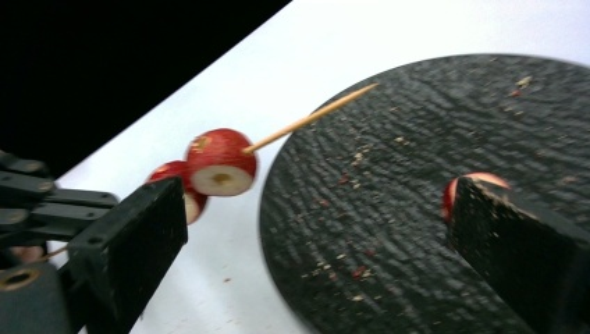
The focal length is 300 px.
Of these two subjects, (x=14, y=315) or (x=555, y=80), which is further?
(x=555, y=80)

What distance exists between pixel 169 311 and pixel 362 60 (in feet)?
0.917

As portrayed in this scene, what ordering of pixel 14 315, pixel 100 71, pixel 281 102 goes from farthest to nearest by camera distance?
pixel 100 71, pixel 281 102, pixel 14 315

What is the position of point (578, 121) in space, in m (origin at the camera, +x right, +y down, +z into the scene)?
(0.146, -0.023, 0.155)

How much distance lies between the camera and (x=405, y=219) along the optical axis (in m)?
0.168

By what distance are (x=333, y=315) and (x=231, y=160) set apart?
0.284 feet

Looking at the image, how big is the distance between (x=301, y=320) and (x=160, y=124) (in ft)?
1.175

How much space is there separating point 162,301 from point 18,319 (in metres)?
0.189

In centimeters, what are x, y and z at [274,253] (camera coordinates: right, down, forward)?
(-1.1, 5.0, 17.4)

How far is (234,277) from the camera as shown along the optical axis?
202mm

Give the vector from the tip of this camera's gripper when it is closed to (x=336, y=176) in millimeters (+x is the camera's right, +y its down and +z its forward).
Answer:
(20, 0, 95)

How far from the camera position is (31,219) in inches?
6.48

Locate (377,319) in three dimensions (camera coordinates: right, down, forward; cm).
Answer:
(3.7, 6.8, 13.4)

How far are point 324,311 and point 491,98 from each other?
0.164m

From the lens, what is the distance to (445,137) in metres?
0.191

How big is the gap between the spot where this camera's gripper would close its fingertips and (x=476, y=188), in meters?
0.051

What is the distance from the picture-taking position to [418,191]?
175 millimetres

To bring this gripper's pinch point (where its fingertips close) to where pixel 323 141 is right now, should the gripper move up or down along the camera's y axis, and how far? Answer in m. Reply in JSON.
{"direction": "up", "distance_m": 0.026}

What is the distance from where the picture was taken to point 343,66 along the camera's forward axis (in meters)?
0.319

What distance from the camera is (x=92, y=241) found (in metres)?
0.060

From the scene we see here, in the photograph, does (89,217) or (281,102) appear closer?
(89,217)

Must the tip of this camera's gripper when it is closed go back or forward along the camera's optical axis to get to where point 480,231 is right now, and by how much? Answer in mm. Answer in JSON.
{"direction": "back", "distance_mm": 31}

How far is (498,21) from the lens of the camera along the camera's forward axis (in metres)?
0.259

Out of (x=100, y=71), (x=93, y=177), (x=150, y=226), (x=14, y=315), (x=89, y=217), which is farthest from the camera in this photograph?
(x=100, y=71)

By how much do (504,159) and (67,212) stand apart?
0.797 ft

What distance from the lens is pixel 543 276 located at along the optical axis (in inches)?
2.50

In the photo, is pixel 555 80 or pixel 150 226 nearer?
pixel 150 226
